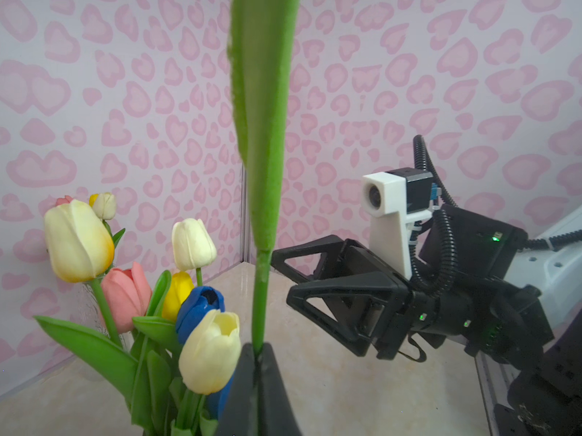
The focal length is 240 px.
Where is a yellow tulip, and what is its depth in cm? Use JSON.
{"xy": [79, 239], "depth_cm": 13.5}
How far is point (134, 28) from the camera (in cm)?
54.6
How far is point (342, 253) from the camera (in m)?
0.260
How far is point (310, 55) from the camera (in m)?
0.747
